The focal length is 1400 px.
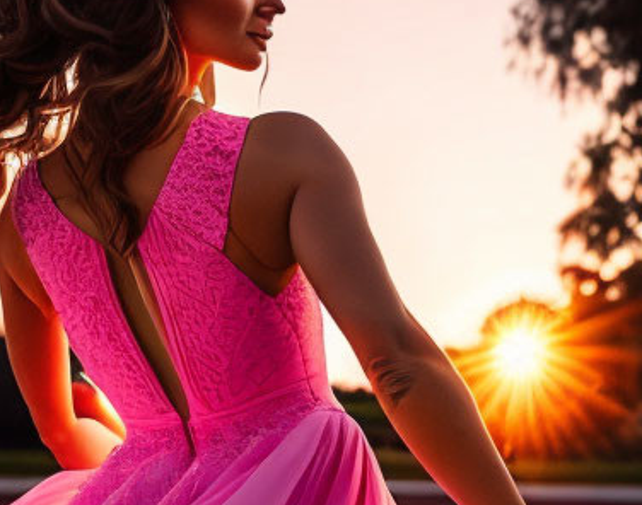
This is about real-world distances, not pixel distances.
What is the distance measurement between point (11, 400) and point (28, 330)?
13.9 metres

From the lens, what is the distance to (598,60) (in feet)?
69.1

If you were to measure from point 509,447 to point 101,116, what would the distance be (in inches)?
501

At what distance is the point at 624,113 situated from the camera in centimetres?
2058

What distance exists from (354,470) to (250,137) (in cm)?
38

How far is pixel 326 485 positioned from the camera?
58.9 inches

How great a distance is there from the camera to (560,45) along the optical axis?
838 inches

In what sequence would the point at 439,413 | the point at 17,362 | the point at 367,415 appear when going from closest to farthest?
the point at 439,413, the point at 17,362, the point at 367,415

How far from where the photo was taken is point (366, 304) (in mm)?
1431

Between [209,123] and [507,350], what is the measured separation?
13.8m

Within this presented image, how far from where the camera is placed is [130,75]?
61.6 inches

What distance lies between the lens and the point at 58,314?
1782 mm

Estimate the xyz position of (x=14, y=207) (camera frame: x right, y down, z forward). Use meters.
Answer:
(-0.38, -0.06, 1.73)

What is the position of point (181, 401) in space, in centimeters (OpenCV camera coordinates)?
(-16, 18, 164)

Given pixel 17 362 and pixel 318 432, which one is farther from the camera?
pixel 17 362

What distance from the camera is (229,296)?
1.51 m

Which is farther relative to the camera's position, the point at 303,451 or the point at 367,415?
the point at 367,415

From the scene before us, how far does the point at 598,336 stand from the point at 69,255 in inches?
638

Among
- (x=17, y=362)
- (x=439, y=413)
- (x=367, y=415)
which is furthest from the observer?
(x=367, y=415)

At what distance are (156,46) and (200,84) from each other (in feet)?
0.68

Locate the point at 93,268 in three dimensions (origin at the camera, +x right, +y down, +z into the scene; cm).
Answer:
(-27, 2, 163)

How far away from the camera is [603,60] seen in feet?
69.1

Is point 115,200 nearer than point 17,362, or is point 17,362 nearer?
point 115,200
